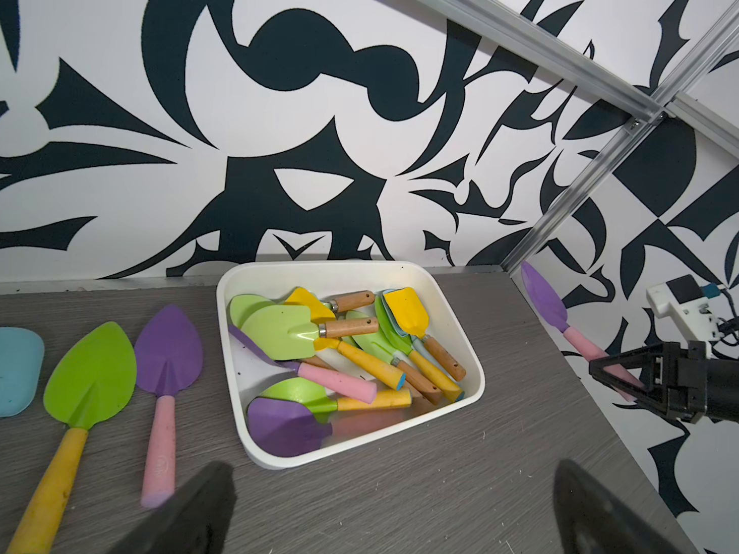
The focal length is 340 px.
**Question:** what's the side-to-side gap from the fingers to the box @ x=470, y=398
I need it in cm. Number only. Count left as positive.
**Answer:** -12.1

**Question:** Say the depth of the box @ x=470, y=398. I need it in cm. Number only.
**Answer:** 47.9

